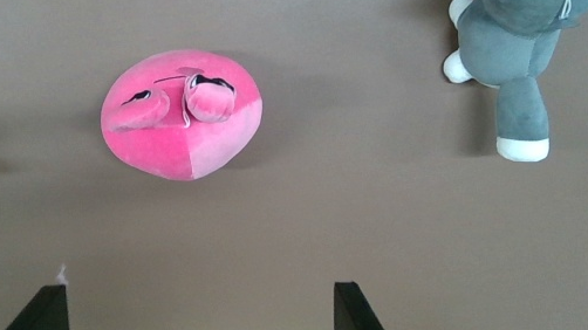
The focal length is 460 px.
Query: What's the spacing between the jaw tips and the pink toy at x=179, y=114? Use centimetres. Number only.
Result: 30.2
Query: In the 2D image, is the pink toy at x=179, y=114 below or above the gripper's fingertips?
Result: above
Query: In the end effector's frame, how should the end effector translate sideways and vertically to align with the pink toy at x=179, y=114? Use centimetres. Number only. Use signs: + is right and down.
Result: [-3.8, -3.9]
